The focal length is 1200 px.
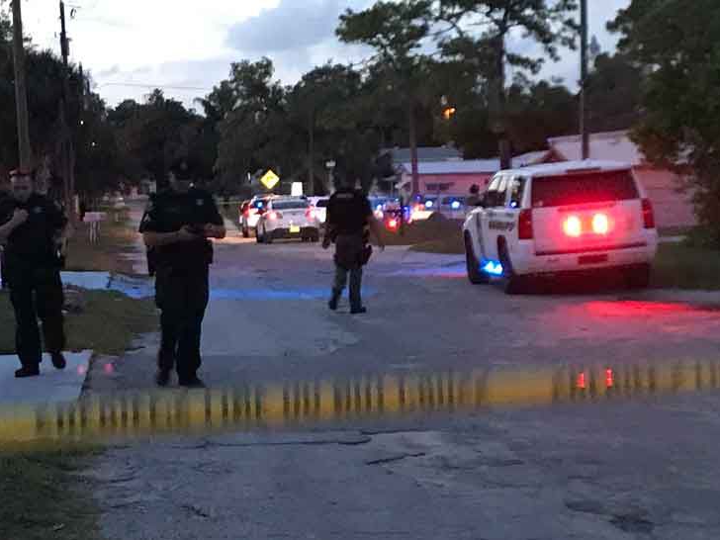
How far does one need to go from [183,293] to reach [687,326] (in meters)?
6.01

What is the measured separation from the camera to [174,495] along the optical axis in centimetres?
634

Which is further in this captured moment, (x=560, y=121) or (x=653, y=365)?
(x=560, y=121)

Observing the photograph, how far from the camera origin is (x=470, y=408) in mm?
8526

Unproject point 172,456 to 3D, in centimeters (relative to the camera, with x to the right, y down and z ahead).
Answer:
(-112, 111, 715)

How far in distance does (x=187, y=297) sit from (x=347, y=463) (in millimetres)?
2663

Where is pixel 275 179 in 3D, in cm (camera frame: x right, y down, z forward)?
(-475, -508, 6754)

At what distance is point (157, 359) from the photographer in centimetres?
1009

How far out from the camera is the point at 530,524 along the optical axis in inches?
228

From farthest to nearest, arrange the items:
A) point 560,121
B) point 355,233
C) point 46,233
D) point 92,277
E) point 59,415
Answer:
point 560,121 > point 92,277 > point 355,233 > point 46,233 > point 59,415

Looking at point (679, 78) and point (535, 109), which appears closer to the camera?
point (679, 78)

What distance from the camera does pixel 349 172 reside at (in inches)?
598

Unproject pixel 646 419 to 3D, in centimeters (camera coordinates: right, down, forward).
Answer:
(190, 99, 802)

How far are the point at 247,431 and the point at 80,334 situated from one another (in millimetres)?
4947

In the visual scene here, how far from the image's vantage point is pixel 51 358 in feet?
33.4

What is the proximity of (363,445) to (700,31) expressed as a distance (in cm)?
1977

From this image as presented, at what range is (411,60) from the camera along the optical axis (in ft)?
128

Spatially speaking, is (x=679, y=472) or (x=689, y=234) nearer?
(x=679, y=472)

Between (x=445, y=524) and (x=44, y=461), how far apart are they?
241 cm

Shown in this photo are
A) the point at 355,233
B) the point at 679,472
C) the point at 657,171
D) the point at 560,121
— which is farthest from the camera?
the point at 560,121

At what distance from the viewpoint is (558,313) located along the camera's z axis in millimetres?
14513

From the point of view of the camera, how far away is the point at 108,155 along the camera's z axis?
57514 mm

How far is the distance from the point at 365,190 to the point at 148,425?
8.03m
